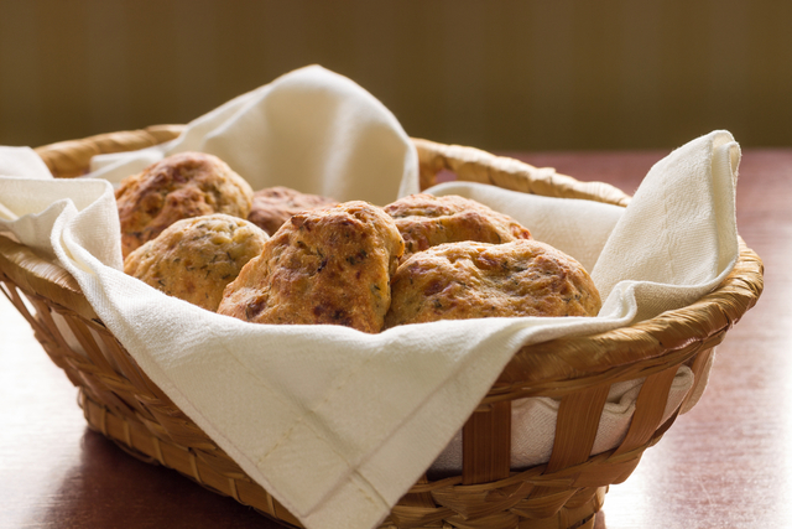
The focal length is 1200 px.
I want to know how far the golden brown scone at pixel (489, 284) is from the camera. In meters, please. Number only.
0.437

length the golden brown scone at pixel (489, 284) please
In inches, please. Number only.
2.9

